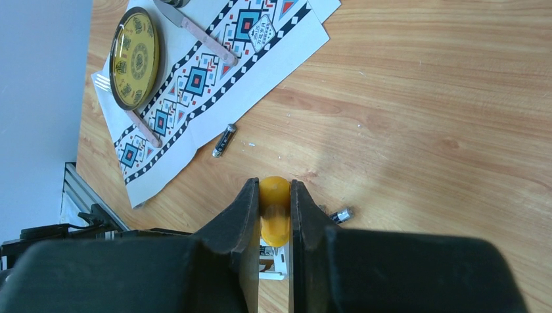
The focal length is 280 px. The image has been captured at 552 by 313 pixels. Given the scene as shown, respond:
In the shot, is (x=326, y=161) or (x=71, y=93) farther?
(x=71, y=93)

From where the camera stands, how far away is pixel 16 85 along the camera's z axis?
55.9 cm

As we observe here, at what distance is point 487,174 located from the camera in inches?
6.65

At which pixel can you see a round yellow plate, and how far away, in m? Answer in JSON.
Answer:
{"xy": [134, 58], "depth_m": 0.436}

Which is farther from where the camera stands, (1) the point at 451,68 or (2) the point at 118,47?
(2) the point at 118,47

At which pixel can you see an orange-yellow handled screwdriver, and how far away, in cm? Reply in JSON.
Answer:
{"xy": [275, 225], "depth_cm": 13.2}

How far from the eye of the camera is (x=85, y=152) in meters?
0.598

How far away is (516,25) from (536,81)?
1.35 inches

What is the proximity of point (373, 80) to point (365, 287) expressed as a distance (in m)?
0.204

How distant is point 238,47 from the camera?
0.299 metres

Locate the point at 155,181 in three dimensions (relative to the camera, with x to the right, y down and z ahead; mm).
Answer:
(-174, 37, 404)

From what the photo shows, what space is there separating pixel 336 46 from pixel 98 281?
0.769ft

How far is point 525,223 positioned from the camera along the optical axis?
159 mm

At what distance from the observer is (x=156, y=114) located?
40.3 centimetres

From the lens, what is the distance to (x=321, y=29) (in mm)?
237

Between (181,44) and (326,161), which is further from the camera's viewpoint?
(181,44)

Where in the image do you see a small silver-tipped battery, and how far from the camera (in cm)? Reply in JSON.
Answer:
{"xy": [342, 214], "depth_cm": 21.9}

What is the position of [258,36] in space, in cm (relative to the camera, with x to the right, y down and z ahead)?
(-1.7, -12.0, 28.1)

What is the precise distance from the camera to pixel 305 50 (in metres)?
0.247

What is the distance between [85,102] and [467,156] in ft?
2.249
